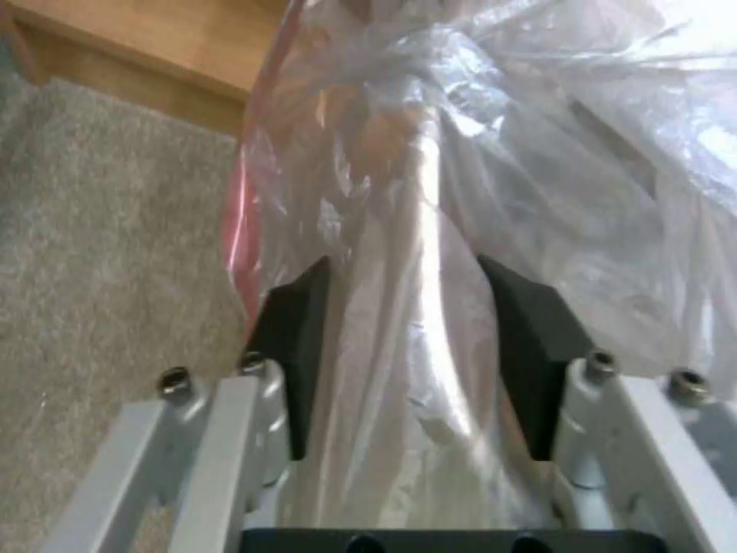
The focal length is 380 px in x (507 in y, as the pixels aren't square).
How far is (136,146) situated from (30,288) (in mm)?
128

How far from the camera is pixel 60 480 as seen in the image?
27.5 cm

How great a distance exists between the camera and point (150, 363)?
1.021ft

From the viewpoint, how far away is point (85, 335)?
1.002 ft

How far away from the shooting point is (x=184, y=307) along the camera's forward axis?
33.1cm

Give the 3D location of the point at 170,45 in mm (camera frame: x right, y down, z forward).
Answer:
(-179, -155, 334)

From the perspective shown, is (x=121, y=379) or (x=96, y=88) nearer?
(x=121, y=379)

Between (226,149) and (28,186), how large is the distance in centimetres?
16.8

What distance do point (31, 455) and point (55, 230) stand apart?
14.0 centimetres

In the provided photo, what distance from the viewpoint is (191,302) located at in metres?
0.333

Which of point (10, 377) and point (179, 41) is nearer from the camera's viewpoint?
point (10, 377)

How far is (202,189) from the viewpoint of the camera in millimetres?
366

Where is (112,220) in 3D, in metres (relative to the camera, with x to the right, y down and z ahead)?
(-0.233, -0.038, 0.336)

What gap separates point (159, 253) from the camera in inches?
13.32

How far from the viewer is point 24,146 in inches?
13.21

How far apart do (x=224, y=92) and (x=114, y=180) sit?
0.121 m

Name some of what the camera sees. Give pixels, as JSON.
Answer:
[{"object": "bag", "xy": [461, 153]}]
